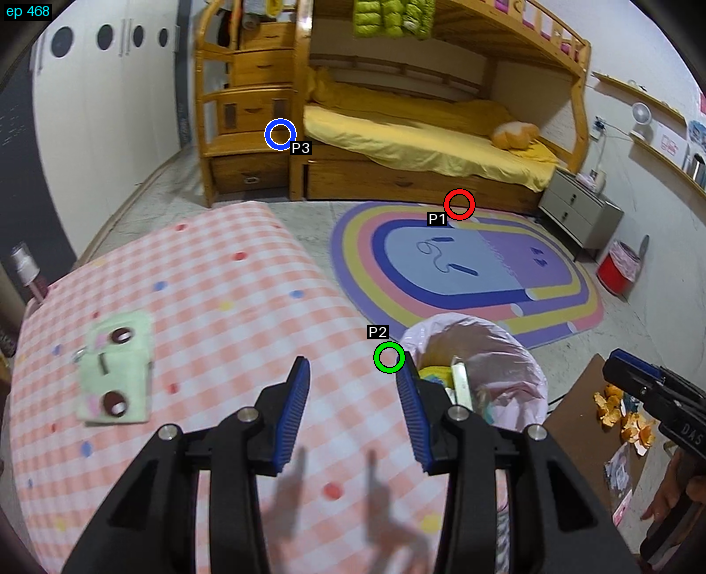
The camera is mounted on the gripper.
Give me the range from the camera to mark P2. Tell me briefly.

The camera is 0.236 meters from mark P2.

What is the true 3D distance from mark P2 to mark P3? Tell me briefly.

That's roughly 1.413 meters.

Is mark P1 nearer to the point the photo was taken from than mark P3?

No.

